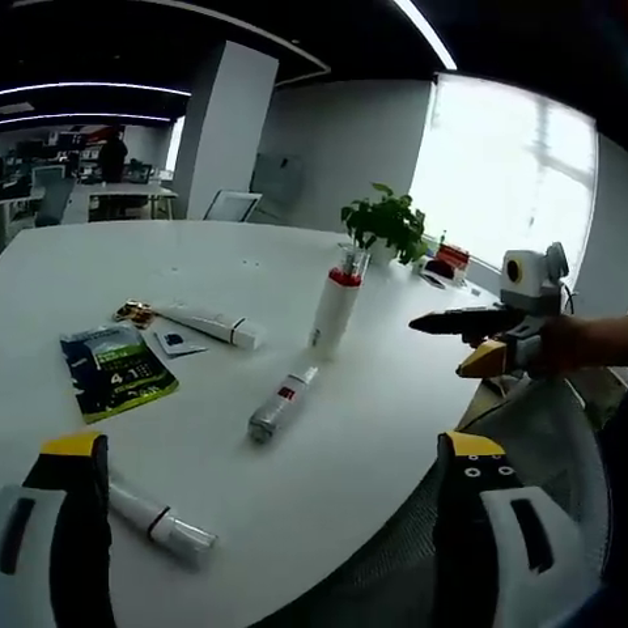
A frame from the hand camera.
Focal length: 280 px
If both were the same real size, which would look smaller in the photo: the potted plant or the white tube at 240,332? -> the potted plant
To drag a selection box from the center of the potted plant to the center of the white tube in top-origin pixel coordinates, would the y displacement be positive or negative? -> positive
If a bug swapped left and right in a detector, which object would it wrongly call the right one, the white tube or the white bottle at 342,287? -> the white tube
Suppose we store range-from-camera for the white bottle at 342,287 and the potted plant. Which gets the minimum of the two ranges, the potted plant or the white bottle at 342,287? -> the white bottle
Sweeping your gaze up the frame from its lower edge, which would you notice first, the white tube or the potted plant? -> the white tube
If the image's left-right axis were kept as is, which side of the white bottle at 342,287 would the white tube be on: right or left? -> left
